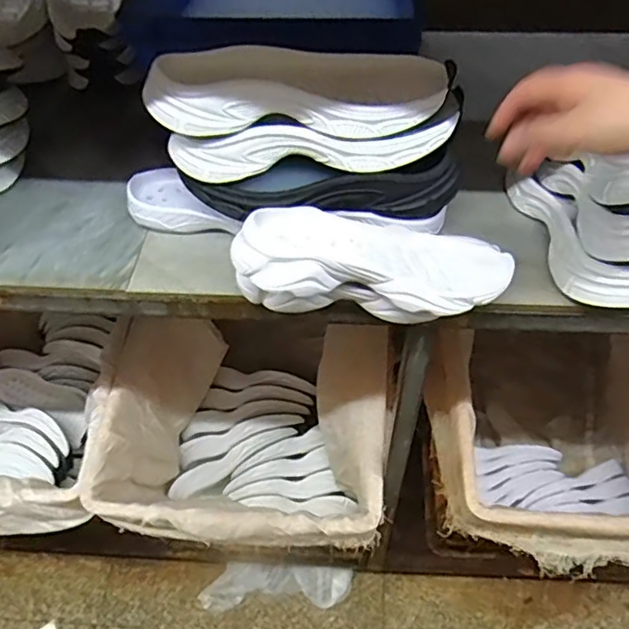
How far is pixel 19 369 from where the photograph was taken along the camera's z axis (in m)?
1.33

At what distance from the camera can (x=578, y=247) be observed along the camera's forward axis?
22.65 inches

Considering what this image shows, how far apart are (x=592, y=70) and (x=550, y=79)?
0.089ft

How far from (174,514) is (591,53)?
1051 mm

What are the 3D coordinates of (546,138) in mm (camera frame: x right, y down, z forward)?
(164, -124, 409)

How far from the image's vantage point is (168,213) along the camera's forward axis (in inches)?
25.25

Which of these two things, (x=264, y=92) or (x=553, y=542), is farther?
(x=553, y=542)

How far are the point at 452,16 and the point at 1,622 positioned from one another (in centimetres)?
175.4

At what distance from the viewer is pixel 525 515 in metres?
0.88

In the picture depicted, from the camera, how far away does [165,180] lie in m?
0.70

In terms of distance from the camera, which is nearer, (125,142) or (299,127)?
(299,127)

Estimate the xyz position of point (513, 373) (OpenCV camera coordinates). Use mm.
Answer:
(463, 138, 1349)

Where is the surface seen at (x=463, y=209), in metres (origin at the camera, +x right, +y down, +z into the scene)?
(0.181, -0.127, 0.703)

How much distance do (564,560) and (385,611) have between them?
46.7 centimetres

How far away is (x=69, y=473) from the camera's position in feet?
3.83

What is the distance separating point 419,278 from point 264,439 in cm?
79.6

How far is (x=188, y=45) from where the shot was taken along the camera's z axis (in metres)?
0.64

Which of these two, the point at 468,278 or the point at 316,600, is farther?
the point at 316,600

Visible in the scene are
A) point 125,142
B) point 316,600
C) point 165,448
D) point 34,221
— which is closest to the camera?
point 34,221

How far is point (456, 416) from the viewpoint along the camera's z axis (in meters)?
0.97

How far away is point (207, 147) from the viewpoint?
582 millimetres

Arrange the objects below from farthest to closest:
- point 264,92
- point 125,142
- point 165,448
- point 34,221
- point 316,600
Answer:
1. point 316,600
2. point 165,448
3. point 125,142
4. point 34,221
5. point 264,92

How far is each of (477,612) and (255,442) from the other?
0.60m
